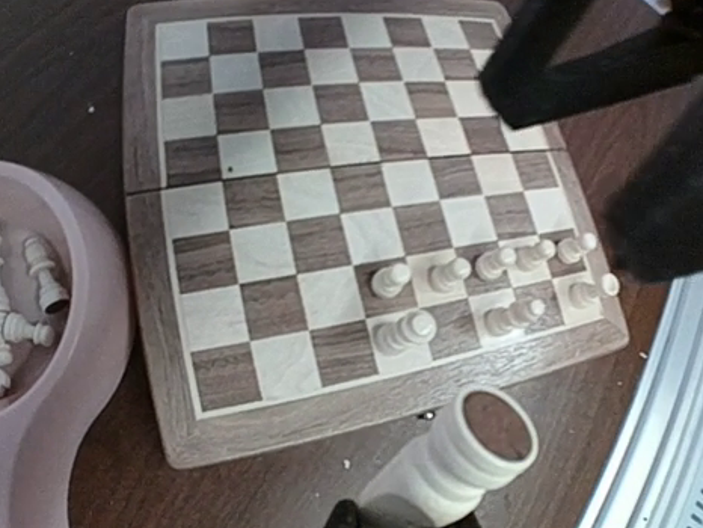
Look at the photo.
Question: How far apart are the spot at pixel (432,313) and the spot at pixel (225,30) in real space, point to point?
Answer: about 22.0 cm

Question: closer to camera: the spot at pixel (359,101) or the spot at pixel (489,462)?
Answer: the spot at pixel (489,462)

Question: Guess how far the spot at pixel (47,441) is from the lens.
Answer: about 20.4 cm

Question: Do you think the spot at pixel (246,411) or the spot at pixel (225,30) is closer to the camera?
Answer: the spot at pixel (246,411)

Question: Answer this for the image: the spot at pixel (604,92) closer to the camera than the spot at pixel (432,313)?
Answer: yes

Question: distance from the spot at pixel (604,92) to the spot at pixel (489,462)?
Answer: about 8.5 cm

